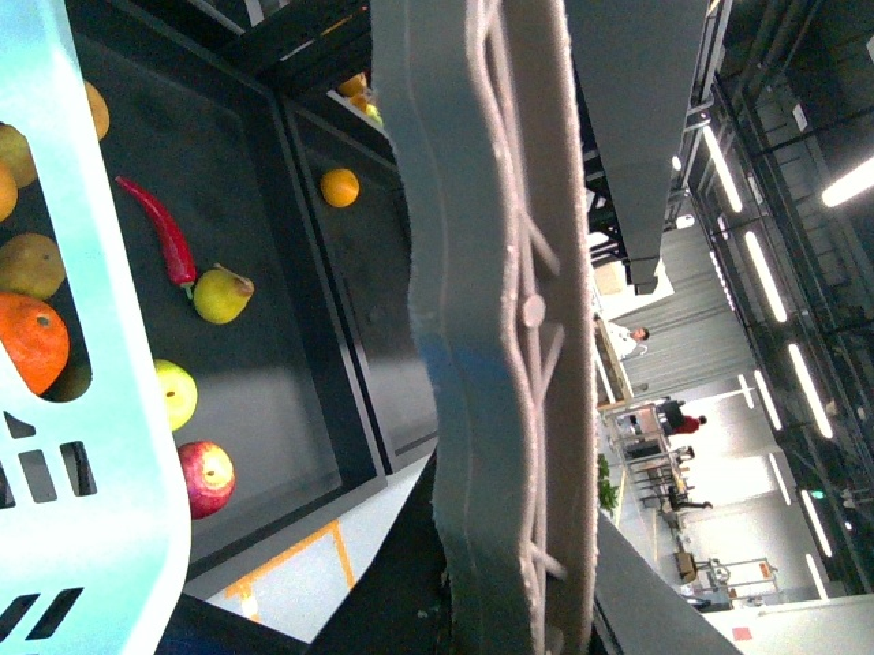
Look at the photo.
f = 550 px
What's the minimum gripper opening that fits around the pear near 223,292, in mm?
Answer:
65
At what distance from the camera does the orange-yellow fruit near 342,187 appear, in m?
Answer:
1.164
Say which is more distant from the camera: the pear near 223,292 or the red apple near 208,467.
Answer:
pear
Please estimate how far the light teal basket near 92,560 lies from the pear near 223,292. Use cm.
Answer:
51.9
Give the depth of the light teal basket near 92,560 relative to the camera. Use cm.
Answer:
20.9
